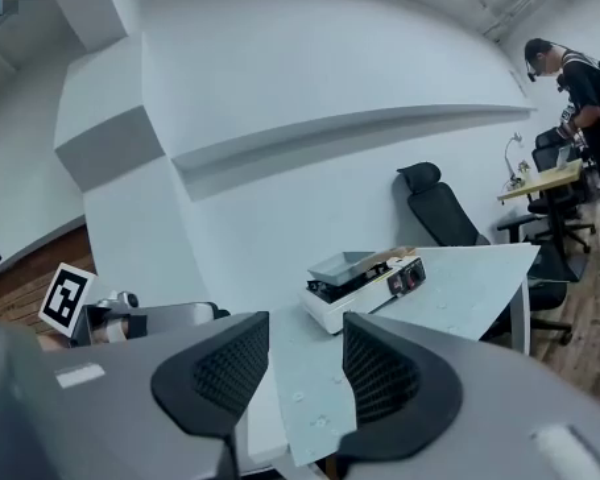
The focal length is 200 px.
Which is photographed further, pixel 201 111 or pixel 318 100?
pixel 318 100

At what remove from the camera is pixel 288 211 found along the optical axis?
0.898 meters

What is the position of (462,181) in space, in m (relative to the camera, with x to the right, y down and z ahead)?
(1.194, -0.406, 1.184)

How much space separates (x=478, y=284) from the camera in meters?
0.381

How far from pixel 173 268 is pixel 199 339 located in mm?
665

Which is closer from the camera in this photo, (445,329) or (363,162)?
(445,329)

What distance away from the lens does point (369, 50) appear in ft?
2.936

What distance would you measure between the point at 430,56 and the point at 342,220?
1621 mm

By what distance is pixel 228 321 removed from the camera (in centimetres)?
9.9

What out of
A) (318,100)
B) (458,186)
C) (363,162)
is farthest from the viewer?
(458,186)

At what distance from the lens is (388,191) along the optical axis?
1.023 meters

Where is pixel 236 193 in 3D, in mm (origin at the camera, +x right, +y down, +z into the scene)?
(-283, -206, 850)

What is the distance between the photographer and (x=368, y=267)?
471 mm

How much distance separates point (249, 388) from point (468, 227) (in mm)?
1306

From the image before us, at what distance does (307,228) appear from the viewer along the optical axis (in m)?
0.914

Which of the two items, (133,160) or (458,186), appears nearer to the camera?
(133,160)

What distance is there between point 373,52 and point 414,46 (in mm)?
547

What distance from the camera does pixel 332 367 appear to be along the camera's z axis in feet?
1.194

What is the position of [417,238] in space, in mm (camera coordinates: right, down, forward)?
(672, -2, 1051)

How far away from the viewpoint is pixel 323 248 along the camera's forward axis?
0.926 metres

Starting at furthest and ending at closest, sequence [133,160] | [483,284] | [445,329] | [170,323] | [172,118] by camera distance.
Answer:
1. [172,118]
2. [133,160]
3. [483,284]
4. [445,329]
5. [170,323]

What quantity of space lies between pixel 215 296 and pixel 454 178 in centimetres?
160.4

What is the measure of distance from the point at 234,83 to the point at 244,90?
62 mm
